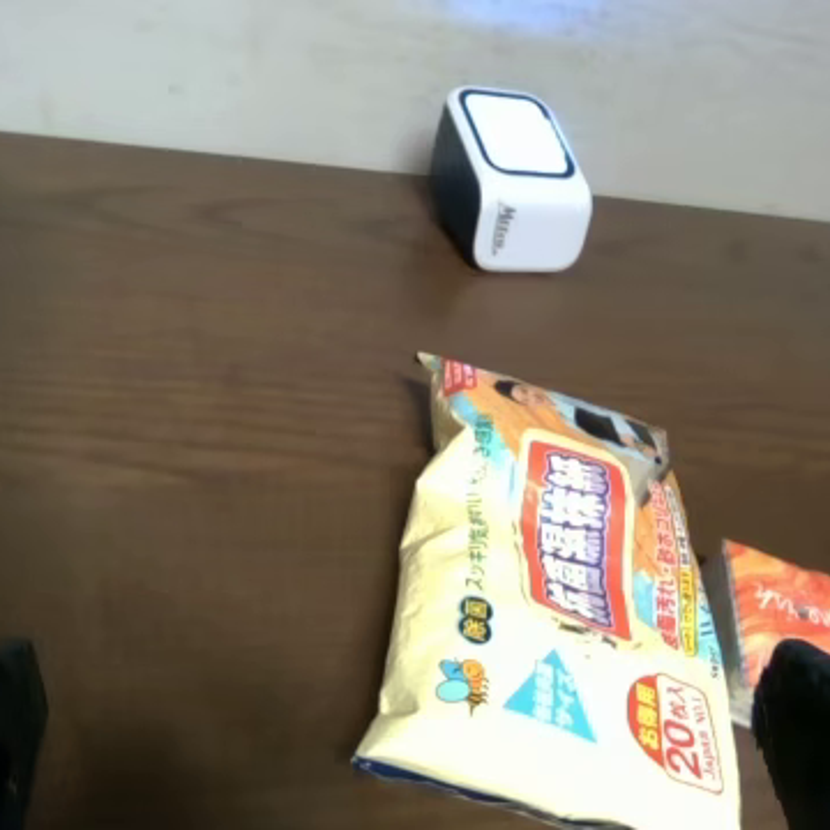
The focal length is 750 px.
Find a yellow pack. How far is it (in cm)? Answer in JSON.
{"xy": [552, 692], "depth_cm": 23.7}
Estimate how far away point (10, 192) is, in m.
0.458
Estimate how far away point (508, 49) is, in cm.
56.4
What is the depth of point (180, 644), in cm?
25.6
